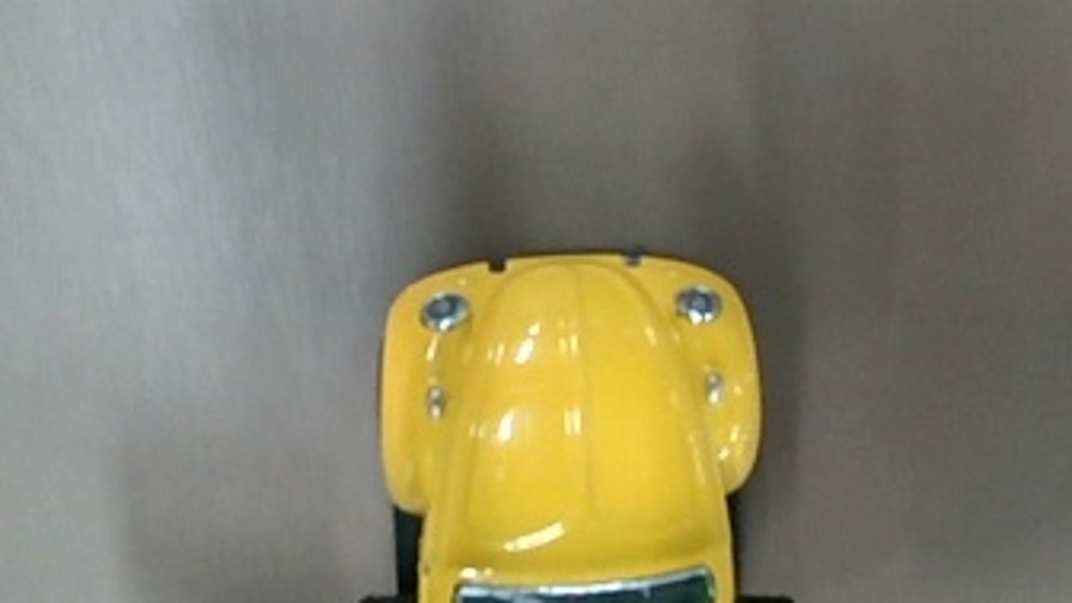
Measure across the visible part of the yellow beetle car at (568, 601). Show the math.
True span ≈ 3.6 cm
Opposite edges: (419, 601), (732, 601)
Span in pixels = 732 − 419 = 313 px
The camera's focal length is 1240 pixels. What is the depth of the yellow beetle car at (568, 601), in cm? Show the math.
Distance from the camera = focal length × true span / span in pixels = 1240 × 3.6 / 313 = 14.3 cm
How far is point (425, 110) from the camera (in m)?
0.160
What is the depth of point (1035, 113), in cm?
17.1
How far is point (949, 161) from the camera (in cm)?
17.0
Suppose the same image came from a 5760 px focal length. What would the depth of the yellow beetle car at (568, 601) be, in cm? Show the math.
Distance from the camera = focal length × true span / span in pixels = 5760 × 3.6 / 313 = 66.2 cm
